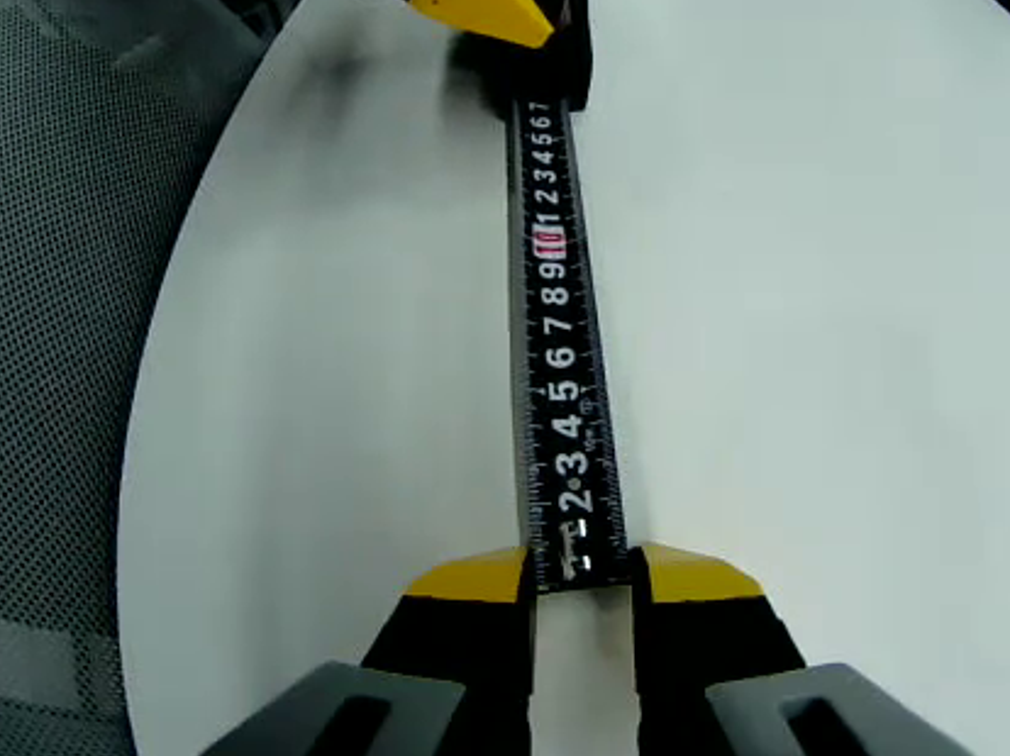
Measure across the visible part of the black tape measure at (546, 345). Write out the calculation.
Real size ~ 2.2 cm
Opposite edges: (516, 349), (598, 339)
Size in pixels = sqrt((598 - 516)**2 + (349 - 339)**2) = 83 px
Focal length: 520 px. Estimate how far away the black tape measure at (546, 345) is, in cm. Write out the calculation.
Depth = focal length * real size / size in pixels = 520 * 2.2 / 83 = 13.8 cm
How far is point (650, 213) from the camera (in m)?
0.174
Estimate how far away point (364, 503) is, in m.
0.133
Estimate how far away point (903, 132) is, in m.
0.189
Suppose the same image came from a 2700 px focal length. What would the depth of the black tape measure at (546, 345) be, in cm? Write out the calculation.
Depth = focal length * real size / size in pixels = 2700 * 2.2 / 83 = 71.6 cm
